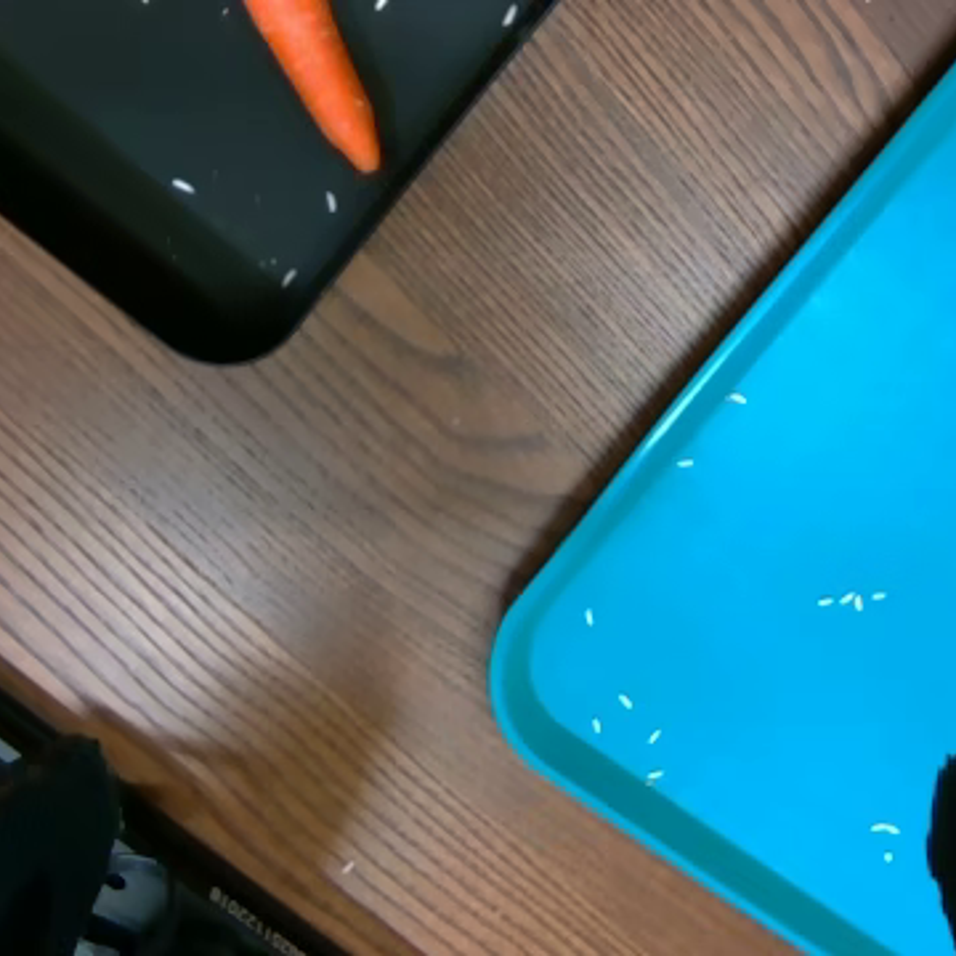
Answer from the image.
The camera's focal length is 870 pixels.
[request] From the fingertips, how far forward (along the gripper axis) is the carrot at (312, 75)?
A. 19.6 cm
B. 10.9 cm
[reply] A
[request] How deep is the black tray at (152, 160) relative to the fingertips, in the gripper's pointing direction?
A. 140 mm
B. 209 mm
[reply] B
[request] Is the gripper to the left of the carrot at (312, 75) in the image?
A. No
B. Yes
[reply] A
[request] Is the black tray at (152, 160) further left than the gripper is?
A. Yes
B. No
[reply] A
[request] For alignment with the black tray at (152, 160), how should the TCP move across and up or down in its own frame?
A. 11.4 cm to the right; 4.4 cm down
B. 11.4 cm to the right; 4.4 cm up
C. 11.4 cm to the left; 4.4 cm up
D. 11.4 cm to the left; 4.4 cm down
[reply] C
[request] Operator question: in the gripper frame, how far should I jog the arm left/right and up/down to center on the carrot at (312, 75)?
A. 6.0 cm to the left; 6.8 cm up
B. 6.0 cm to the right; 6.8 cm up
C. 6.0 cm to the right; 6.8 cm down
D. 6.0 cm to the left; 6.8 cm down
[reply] A
